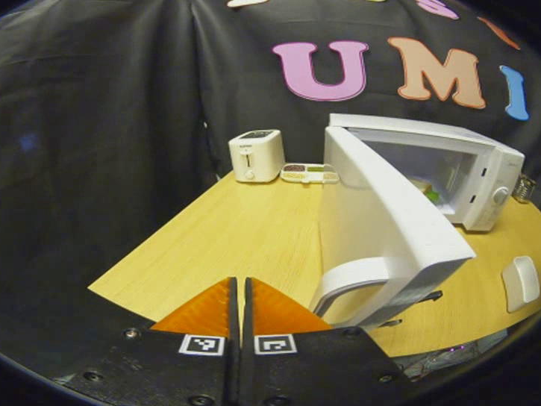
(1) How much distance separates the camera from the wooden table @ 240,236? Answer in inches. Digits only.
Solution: 18.7
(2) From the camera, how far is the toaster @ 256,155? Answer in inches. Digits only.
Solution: 26.0
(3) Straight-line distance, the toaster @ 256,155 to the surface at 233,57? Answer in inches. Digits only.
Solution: 17.2
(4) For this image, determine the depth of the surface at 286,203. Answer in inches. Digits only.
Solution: 23.6
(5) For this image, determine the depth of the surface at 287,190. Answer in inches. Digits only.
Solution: 26.2
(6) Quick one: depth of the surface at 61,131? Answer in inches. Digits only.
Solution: 15.3
